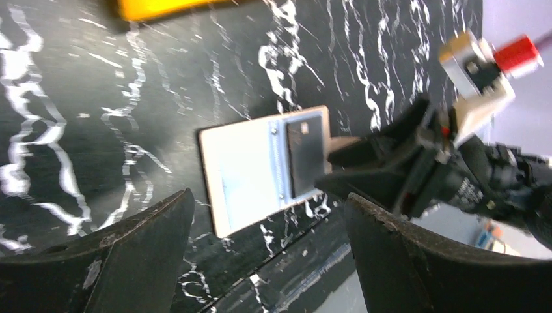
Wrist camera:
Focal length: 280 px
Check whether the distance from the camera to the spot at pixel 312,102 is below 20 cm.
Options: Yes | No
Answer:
No
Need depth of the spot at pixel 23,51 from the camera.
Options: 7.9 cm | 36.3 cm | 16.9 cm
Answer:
16.9 cm
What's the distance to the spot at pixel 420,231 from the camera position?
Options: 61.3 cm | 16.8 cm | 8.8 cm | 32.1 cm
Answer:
8.8 cm
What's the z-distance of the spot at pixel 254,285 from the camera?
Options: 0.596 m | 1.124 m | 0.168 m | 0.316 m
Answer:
0.316 m
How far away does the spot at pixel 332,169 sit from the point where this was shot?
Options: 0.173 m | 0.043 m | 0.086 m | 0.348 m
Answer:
0.348 m
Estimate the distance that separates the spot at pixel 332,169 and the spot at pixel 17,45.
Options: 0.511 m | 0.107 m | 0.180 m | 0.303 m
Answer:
0.303 m
